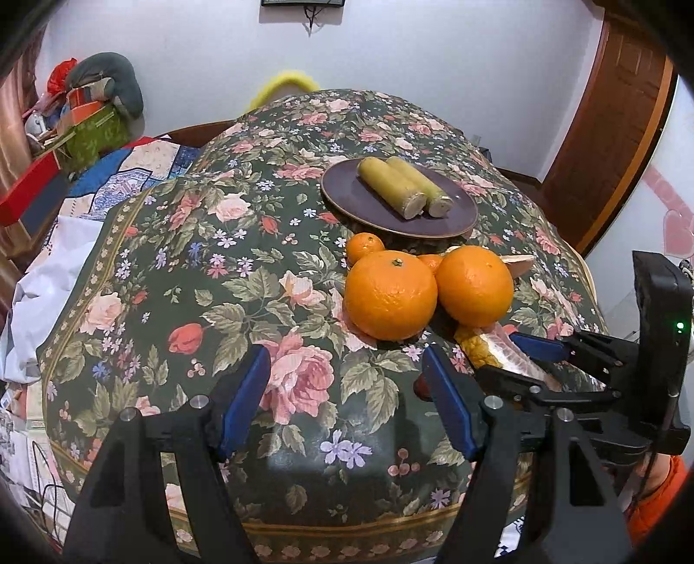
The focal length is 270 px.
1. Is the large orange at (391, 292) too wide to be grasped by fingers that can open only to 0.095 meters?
no
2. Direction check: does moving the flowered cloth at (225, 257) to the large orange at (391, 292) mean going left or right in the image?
right
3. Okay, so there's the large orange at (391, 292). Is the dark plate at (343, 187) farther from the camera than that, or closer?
farther
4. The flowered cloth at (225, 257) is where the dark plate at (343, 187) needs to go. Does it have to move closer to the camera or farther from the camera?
closer
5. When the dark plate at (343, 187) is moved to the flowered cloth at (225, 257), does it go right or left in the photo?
left
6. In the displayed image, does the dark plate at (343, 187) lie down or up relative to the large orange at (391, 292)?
up
